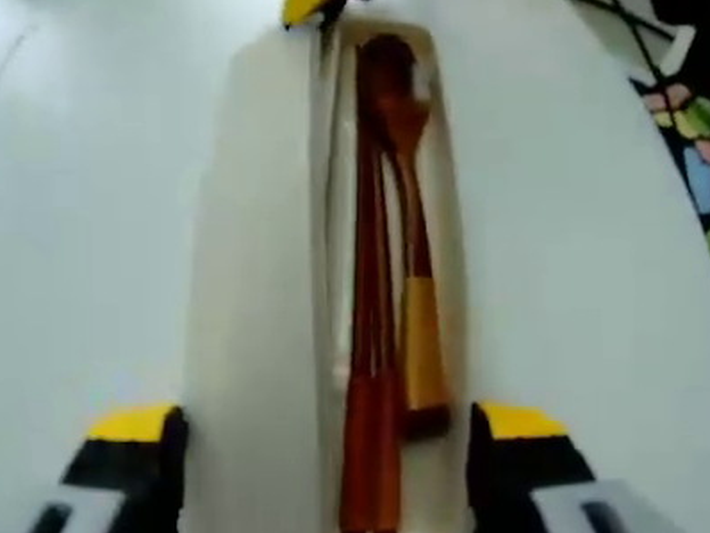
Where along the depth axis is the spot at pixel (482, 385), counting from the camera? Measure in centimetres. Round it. Depth: 13 centimeters.
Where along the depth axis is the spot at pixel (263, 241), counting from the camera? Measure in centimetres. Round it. Depth: 13 centimeters.
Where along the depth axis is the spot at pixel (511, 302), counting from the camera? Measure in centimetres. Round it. Depth: 14 centimeters.
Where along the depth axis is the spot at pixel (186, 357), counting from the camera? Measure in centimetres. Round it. Depth: 12 centimeters.
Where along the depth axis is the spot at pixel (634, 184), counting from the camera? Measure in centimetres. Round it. Depth: 17 centimeters.
